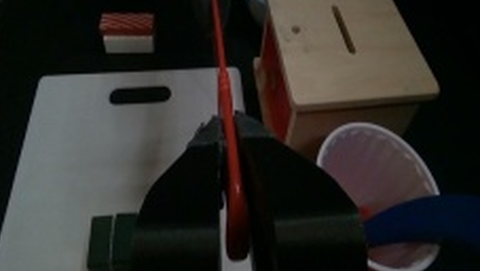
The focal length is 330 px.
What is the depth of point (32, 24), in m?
0.485
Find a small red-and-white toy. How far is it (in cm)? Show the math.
Location: (127, 28)
Edges: (100, 33), (153, 33)
Size in pixels = 153 - 100 = 53 px
Actual size ≈ 7.2 cm
Distance = focal length * actual size / size in pixels = 330 * 7.2 / 53 = 44.8 cm
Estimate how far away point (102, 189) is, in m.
0.362
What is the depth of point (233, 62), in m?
0.466
